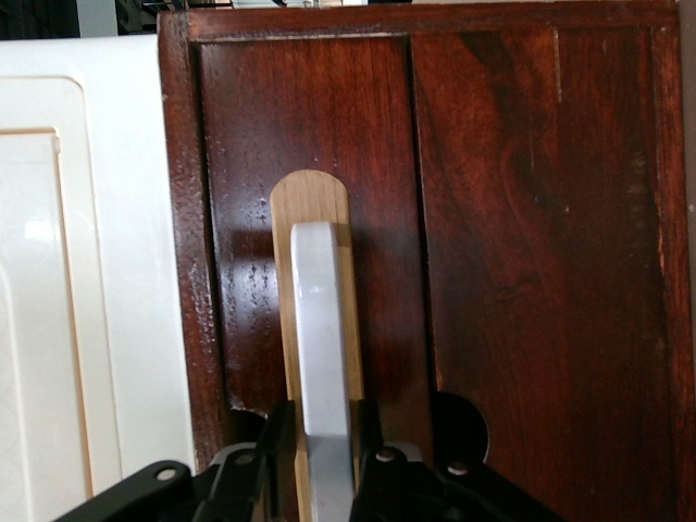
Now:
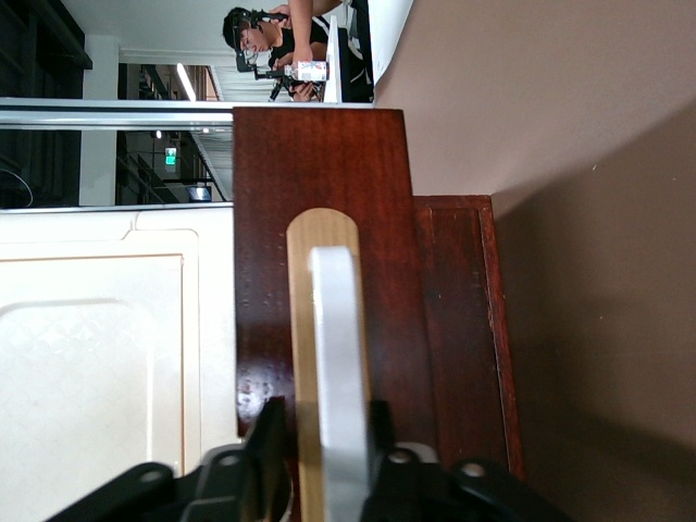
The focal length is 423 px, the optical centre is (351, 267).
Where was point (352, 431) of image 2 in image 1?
moved
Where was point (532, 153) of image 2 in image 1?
out of view
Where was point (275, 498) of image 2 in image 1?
on the gripper
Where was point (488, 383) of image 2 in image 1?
[649, 371]
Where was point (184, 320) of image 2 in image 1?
[71, 261]
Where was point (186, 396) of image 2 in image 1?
[88, 402]
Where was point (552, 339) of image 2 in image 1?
out of view
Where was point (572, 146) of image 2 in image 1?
out of view
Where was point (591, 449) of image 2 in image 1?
out of view
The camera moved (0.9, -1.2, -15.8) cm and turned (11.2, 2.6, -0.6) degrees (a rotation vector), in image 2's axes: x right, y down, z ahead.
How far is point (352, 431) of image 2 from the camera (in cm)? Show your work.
Match in image 1: it moved, so can't triangulate
Depth: about 13.2 cm
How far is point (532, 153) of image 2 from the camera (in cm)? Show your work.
Match in image 1: out of view, so can't triangulate
Depth: about 28.0 cm
